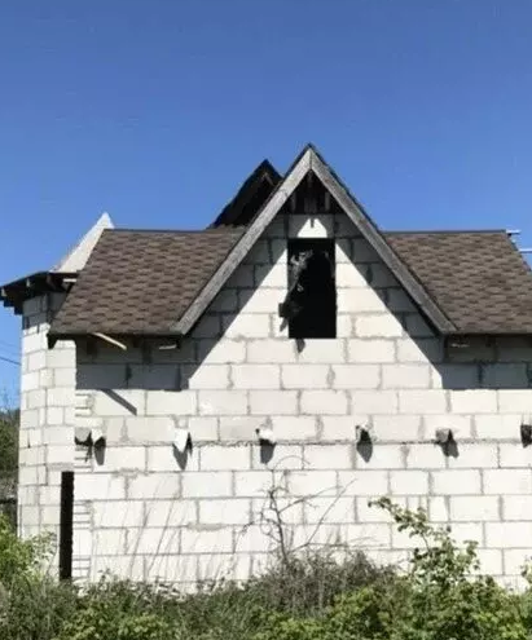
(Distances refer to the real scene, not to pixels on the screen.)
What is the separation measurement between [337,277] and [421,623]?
194 inches

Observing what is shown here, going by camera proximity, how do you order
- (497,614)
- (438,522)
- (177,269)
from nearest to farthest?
(497,614), (438,522), (177,269)

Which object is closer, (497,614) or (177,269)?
(497,614)

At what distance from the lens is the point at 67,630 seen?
295 inches

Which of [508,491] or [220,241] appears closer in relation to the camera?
[508,491]

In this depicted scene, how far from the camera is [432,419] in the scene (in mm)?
10197

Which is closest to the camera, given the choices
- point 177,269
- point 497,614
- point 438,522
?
point 497,614

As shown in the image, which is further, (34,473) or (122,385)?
(34,473)

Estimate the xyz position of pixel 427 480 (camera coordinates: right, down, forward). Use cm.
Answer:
(187, 186, 1004)

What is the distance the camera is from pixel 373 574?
9.59 meters

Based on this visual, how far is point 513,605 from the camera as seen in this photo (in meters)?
6.48

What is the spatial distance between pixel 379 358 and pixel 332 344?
593 mm

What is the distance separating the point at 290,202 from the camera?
35.4ft

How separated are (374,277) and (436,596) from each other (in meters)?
4.58

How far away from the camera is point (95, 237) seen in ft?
51.8

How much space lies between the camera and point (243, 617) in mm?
8252

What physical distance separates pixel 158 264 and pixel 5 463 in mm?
32089

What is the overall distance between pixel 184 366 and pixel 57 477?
14.1ft

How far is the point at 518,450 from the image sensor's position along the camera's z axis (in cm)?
1011

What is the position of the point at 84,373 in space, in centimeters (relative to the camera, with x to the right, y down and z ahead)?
(-209, 62, 1030)

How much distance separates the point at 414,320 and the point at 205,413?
2721 mm

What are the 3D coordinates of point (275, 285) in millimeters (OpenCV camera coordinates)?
(111, -416, 10582)

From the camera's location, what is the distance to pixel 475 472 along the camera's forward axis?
396 inches
